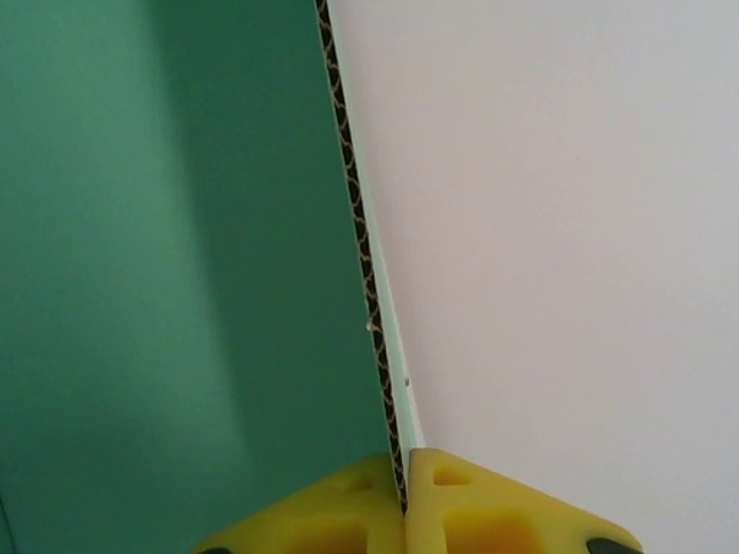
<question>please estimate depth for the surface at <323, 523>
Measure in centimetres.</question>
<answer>7.3</answer>
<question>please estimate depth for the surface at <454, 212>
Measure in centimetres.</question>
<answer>42.3</answer>
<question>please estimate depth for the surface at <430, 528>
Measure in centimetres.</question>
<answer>6.7</answer>
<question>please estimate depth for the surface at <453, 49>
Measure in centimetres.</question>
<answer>38.5</answer>
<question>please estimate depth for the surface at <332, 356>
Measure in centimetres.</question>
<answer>11.1</answer>
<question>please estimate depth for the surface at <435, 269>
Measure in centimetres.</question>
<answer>44.0</answer>
